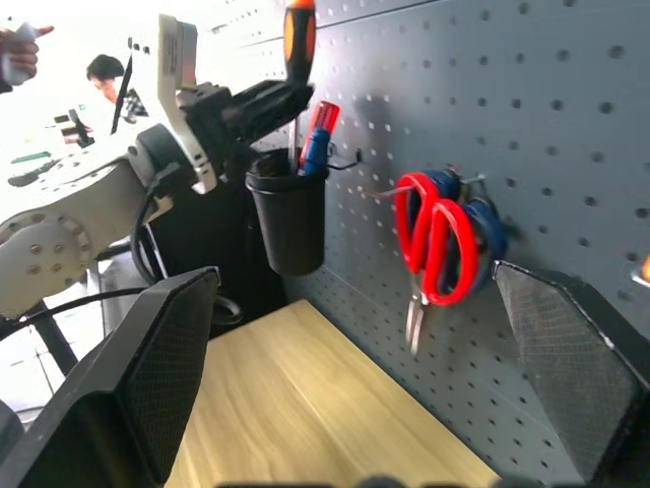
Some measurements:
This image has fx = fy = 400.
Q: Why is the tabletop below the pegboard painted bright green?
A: It isn't green; it's light wood-coloured.
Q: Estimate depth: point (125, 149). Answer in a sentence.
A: Its depth is about 25.2 cm.
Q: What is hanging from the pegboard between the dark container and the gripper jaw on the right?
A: It is a pair of scissors, with another set of handles behind it.
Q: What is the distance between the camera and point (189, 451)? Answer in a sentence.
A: It's roughly 42.3 cm from the lens.
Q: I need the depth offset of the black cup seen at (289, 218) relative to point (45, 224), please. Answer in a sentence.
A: The black cup seen at (289, 218) sits 13.4 cm further back.
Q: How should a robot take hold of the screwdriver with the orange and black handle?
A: Grip it firmly by the handle and lift it straight up until its shaft clears the holder.
